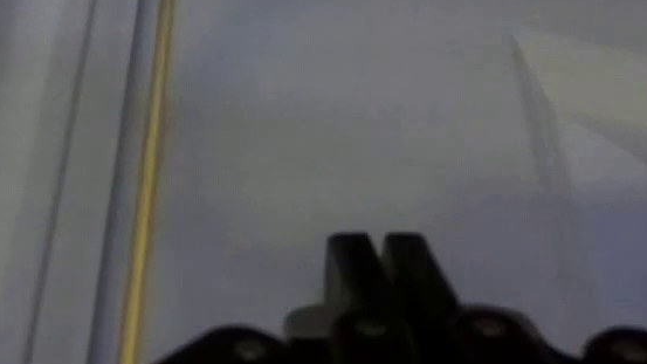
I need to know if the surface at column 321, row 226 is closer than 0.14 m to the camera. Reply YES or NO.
NO
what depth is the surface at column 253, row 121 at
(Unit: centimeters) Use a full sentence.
Looking through the camera, the surface at column 253, row 121 is about 22.5 cm away.
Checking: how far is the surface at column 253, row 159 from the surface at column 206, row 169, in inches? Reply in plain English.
Straight-line distance, the surface at column 253, row 159 to the surface at column 206, row 169: 0.5 in.
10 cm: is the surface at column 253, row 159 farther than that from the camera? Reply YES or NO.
YES
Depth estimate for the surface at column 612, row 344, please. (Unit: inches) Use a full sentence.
The surface at column 612, row 344 appears at a camera distance of 5.0 in.
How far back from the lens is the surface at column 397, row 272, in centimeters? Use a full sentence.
The estimated depth of the surface at column 397, row 272 from the camera is 15.9 cm.
